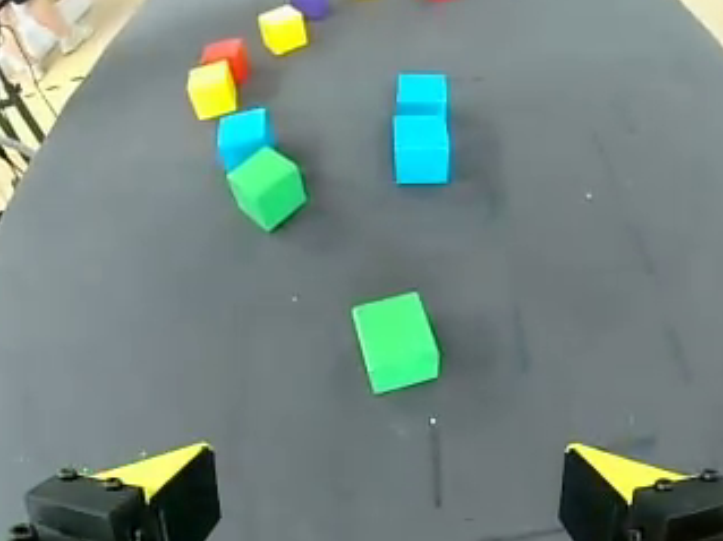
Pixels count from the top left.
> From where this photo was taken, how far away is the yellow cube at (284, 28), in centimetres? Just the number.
35.3
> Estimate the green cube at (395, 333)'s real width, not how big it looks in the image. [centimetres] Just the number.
3.0
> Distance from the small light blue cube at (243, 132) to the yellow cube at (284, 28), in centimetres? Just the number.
15.1
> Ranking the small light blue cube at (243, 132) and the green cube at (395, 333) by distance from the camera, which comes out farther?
small light blue cube
